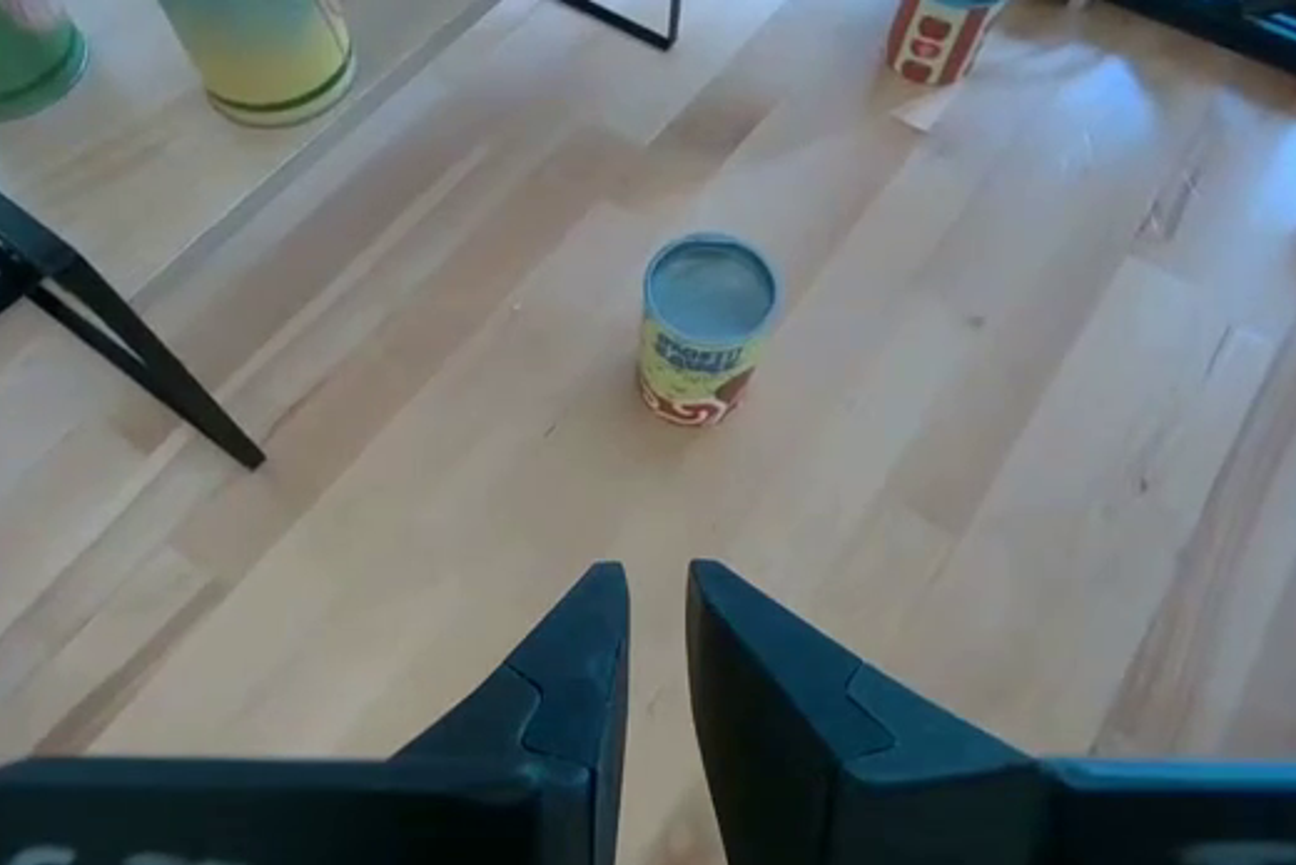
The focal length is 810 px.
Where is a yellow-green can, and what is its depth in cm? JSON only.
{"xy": [711, 295], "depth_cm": 38.4}
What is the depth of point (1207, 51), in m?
0.554
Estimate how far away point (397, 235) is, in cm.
50.1
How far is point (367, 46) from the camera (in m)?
0.360
